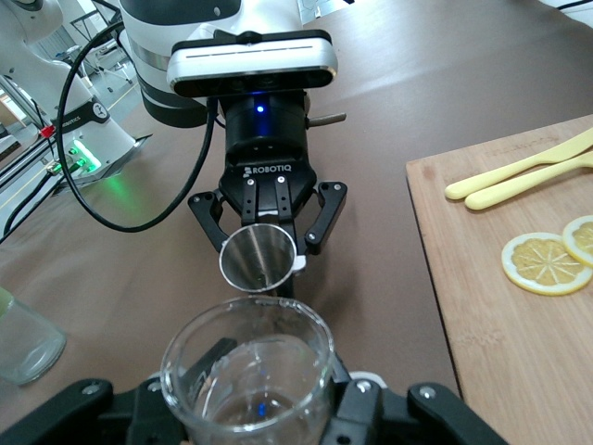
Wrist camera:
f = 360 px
The 3D distance between the spot at x=455, y=17 and the metal cup seen at x=258, y=259 comes to 81.5 centimeters.
The 3D distance between the spot at x=224, y=197 and the spot at x=491, y=362 comes to 22.3 centimeters.
The 3D distance between the spot at x=498, y=319 and the spot at x=391, y=325 comes to 8.2 centimeters.
The 3D distance between the spot at x=16, y=222 and the spot at x=74, y=146 comes to 23.0 centimeters.
The metal cup seen at x=258, y=259 is at a depth of 24.3 centimeters.
Between the spot at x=498, y=319 and the spot at x=391, y=325, the one that lies farther from the camera is the spot at x=391, y=325.
In camera coordinates, the spot at x=455, y=17 has a depth of 78.5 centimeters.
